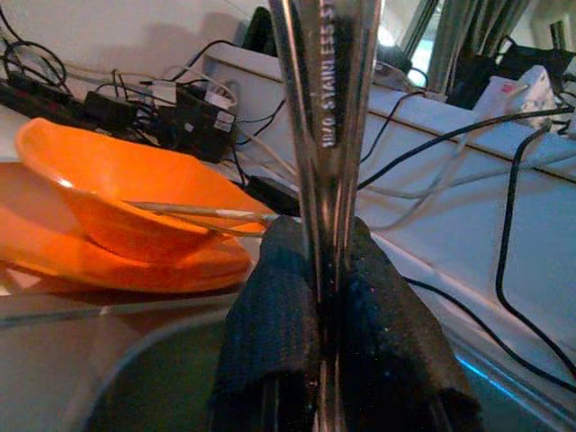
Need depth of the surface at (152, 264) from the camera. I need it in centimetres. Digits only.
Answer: 26.5
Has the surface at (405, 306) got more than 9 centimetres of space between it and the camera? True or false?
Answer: False
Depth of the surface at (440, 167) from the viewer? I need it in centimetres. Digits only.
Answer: 46.2
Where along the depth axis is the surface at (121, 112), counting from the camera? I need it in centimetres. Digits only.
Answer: 54.7
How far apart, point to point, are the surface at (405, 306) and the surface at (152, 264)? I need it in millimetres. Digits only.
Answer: 237
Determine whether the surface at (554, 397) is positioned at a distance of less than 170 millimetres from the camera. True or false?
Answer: False
